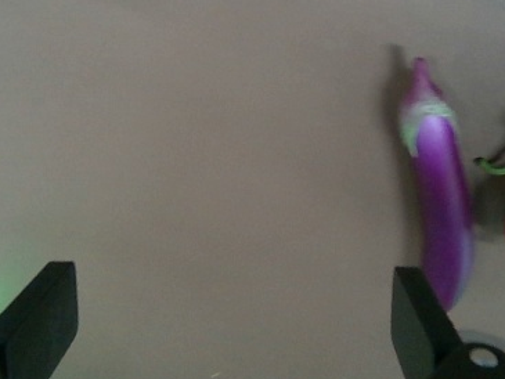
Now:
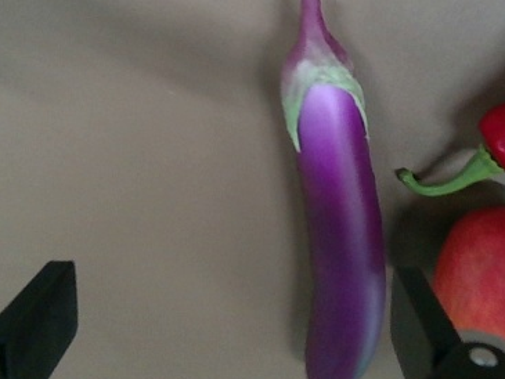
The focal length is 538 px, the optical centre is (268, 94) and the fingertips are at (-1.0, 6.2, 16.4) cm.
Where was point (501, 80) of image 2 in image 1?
out of view
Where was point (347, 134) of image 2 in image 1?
[447, 145]
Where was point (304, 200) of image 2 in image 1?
[417, 185]
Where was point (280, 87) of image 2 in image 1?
[398, 117]
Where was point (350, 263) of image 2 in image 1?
[452, 225]
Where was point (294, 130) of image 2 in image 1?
[412, 145]
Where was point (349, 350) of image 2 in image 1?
[453, 279]
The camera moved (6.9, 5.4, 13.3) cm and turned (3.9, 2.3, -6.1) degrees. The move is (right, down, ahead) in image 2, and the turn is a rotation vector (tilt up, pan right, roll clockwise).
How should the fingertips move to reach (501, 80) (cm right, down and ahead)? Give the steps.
In image 1: out of view, so can't triangulate
Depth ≈ 26.4 cm
Right of the camera = (x - centre x) · depth / focal length = (501 - 268) · 26.4 / 538 = 11.4 cm
Down from the camera = (y - centre y) · depth / focal length = (80 - 94) · 26.4 / 538 = -0.7 cm
From the fingertips = (right, down, depth) - fingertips = (11.4, -0.7, 26.4) - (-1.0, 6.2, 16.4) = (12.4, -6.9, 10.0) cm
Between the fingers? no
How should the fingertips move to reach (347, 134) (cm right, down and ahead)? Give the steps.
In image 1: (447, 145)
Lens distortion: small
Corrected for the turn = (447, 145) rotated by (-3.9, -2.3, 6.1) degrees = (417, 199)
Disparity in x = 417 - 347 = 70 px
Pixels from centre = 417 - 268 = 149 px
Depth = (focal length · move right - pixels from centre · move ahead) / disparity = (538 · 6.9 - 149 · 13.3) / 70 = (3712.2 - 1981.7) / 70 = 1730.5 / 70 = 24.7 cm
Right of the camera = (x - centre x) · depth / focal length = (347 - 268) · 24.7 / 538 = 3.6 cm
Down from the camera = (y - centre y) · depth / focal length = (134 - 94) · 24.7 / 538 = 1.8 cm
From the fingertips = (right, down, depth) - fingertips = (3.6, 1.8, 24.7) - (-1.0, 6.2, 16.4) = (4.6, -4.4, 8.3) cm
Between the fingers? no
